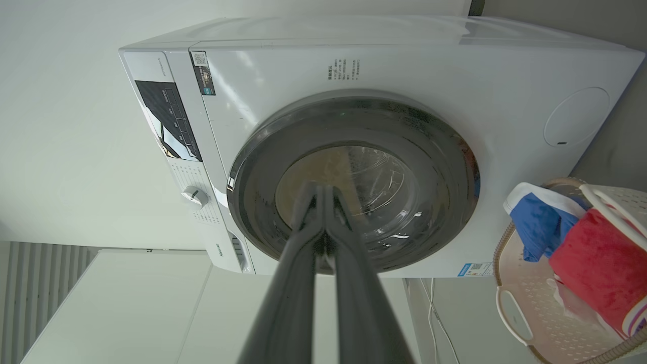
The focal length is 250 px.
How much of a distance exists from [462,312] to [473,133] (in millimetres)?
858

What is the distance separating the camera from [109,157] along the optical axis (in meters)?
1.233

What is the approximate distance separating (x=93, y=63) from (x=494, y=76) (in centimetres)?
134.8

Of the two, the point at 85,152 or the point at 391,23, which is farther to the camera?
the point at 85,152

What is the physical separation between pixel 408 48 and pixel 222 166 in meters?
0.390

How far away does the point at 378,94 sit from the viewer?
367mm

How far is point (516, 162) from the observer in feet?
1.539

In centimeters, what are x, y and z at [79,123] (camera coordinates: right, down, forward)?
(-113.2, -25.3, 112.7)

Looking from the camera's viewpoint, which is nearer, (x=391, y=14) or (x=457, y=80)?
(x=457, y=80)

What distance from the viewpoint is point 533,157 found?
1.515 ft

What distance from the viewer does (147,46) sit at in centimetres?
38.5

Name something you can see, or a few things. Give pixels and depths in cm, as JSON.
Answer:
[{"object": "small brand word", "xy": [218, 249], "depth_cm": 67.8}]

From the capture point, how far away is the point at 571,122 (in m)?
0.417

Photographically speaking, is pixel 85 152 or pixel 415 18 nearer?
pixel 415 18

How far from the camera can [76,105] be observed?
1073 mm

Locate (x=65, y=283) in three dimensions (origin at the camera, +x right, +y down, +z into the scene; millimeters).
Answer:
(-1902, 787, 1755)

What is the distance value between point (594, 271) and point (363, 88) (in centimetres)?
44.2

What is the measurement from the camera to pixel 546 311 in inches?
18.70
